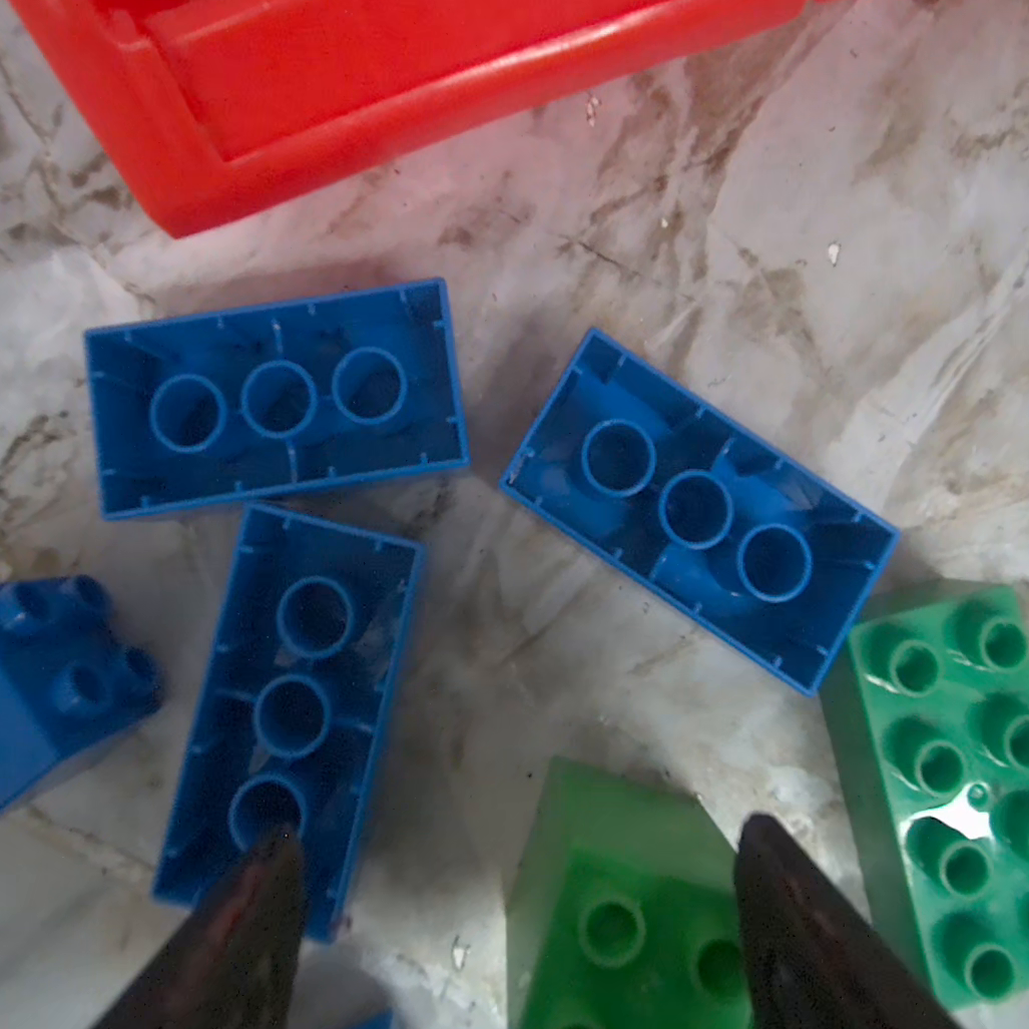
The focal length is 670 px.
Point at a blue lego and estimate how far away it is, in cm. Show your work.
Pixel: (632, 468)
Edge pixels: (544, 407), (856, 615)
Apparent span = sqrt((856 - 544)**2 + (615 - 407)**2) = 375 px
Actual span ~ 6.5 cm
Distance from the camera = focal length * actual span / apparent span = 670 * 6.5 / 375 = 11.6 cm
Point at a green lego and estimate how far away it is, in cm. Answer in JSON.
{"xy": [625, 944], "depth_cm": 9.5}
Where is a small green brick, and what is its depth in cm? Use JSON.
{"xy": [933, 702], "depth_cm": 12.0}
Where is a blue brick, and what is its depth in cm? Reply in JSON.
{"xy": [4, 685], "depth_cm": 10.5}
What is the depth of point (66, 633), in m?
0.121
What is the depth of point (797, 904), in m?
0.075
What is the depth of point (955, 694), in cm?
12.0
